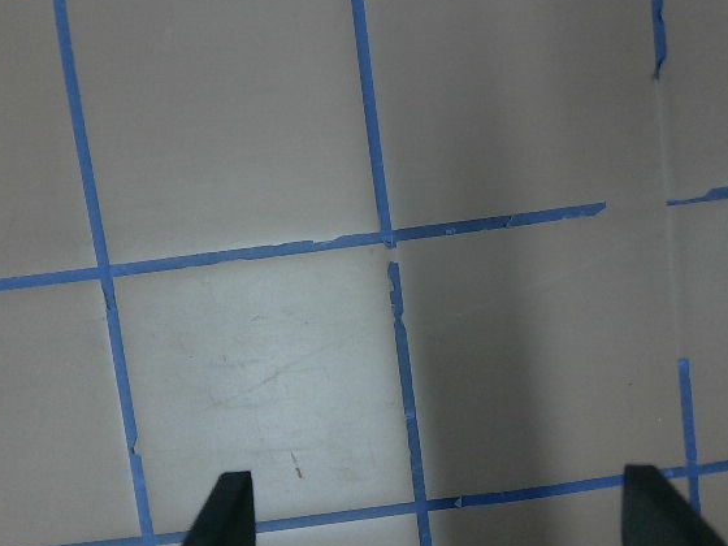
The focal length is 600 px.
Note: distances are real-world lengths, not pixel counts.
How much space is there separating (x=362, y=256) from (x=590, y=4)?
27.9cm

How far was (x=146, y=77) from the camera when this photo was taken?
494 millimetres

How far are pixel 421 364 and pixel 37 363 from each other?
326 mm

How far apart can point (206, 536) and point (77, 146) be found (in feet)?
1.512

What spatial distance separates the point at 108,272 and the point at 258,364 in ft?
0.479

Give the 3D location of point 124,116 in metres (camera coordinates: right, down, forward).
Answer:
(-0.196, -0.128, 0.498)

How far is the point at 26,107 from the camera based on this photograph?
498 millimetres

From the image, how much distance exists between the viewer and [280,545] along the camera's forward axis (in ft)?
1.760

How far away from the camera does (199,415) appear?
525 mm

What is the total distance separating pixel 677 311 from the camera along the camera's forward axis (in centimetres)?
50.9

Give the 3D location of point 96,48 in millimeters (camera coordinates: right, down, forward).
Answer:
(-216, -181, 492)

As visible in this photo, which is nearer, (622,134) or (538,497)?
(622,134)

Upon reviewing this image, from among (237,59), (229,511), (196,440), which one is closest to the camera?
(229,511)

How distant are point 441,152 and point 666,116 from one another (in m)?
0.190

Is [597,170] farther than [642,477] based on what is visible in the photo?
Yes

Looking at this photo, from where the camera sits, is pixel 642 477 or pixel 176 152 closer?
pixel 642 477

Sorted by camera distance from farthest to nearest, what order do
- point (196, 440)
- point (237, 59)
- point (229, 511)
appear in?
point (196, 440), point (237, 59), point (229, 511)

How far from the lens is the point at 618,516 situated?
0.529 meters

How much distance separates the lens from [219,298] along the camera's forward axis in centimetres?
51.3

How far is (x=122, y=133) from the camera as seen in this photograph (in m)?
0.499

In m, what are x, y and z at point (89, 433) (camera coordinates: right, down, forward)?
(-0.235, 0.138, 0.528)

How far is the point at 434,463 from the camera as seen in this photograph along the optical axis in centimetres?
52.6

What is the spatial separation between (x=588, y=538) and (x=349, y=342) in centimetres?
27.7
